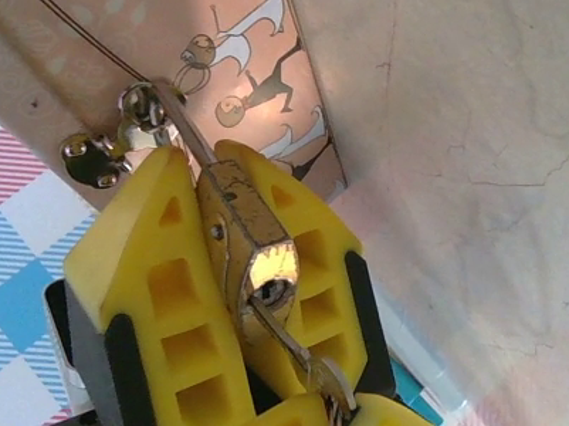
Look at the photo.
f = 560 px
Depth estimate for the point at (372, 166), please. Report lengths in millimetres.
It's about 214 millimetres away.

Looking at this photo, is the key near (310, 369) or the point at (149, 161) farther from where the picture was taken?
Probably the point at (149, 161).

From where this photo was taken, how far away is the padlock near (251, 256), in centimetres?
Looks like 10.0 centimetres.

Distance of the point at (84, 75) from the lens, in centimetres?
14.5 centimetres, roughly.

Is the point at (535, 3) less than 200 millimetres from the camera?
Yep.

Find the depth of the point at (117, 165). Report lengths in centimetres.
It's 16.5 centimetres away.

